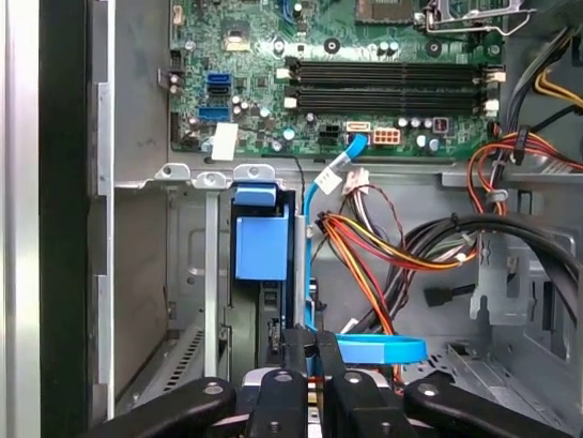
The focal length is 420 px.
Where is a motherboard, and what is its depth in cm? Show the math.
Position in the image: (305, 42)
Endpoints: (169, 41), (502, 41)
Size in pixels = 502 - 169 = 333 px
Actual size: about 24.9 cm
Distance from the camera = focal length * actual size / size in pixels = 420 * 24.9 / 333 = 31.4 cm
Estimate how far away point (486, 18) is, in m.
0.30
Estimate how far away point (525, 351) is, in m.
0.28
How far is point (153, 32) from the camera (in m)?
0.29
